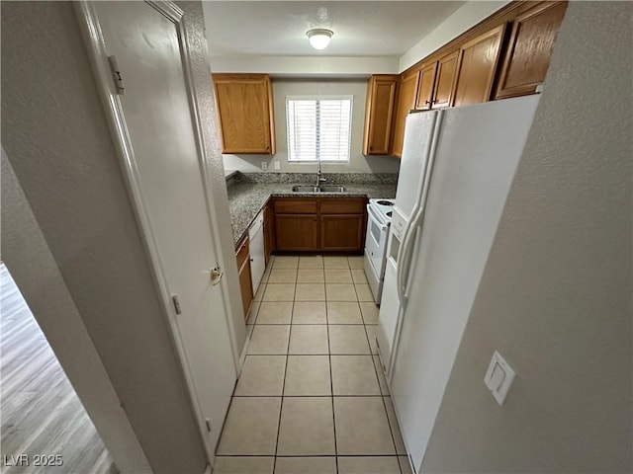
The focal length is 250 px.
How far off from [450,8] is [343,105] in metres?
1.73

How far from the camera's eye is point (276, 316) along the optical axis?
2395 millimetres

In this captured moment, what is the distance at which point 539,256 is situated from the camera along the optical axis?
53 centimetres

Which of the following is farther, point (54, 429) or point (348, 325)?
point (348, 325)

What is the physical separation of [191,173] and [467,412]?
1.34 meters

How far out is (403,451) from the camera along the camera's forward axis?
140cm

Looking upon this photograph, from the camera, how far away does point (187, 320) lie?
101 centimetres

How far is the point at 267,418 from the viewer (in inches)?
61.2

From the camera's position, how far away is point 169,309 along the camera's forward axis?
88cm

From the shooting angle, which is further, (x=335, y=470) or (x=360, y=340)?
(x=360, y=340)

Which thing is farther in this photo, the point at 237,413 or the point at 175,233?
the point at 237,413

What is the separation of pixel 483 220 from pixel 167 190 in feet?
3.41

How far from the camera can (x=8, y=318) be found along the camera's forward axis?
7.50ft

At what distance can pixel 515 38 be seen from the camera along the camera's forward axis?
127 centimetres

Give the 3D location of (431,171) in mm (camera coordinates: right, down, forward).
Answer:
(501, -286, 1090)

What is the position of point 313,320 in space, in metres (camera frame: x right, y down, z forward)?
(-0.03, 0.78, 2.35)

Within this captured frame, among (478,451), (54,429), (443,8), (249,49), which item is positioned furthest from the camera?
(249,49)

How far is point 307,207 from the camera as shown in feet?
10.5

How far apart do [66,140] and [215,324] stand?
106 cm

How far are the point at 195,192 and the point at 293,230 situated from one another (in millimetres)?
2222

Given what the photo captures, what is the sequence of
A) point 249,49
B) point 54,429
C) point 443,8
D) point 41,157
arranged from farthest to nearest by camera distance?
point 249,49 → point 443,8 → point 54,429 → point 41,157

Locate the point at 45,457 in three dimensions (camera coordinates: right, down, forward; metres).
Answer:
(-1.43, 1.16, 1.32)

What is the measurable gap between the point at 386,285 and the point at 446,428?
937 millimetres
